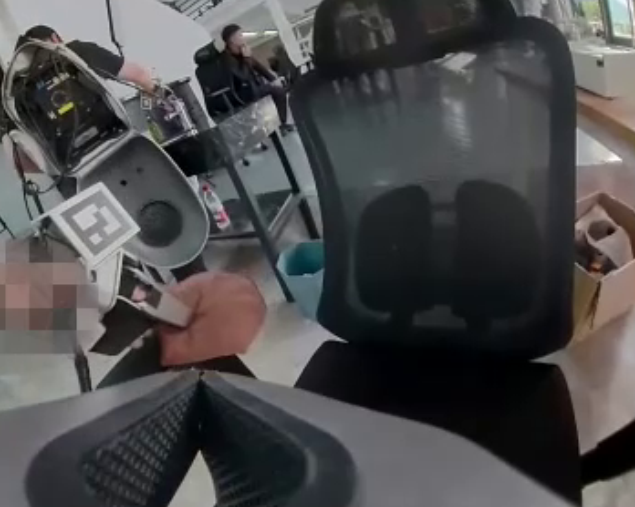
### What is the depth value of the cloth at 208,320, in centimeters? A rough figure will do.
30 cm.

### what depth is the spot at pixel 362,0 at
Use centimeters. A rough figure will do.
41 cm.

### What's the distance from my viewpoint to the spot at pixel 232,61, in centimeters? A rough figure will do.
217 cm.

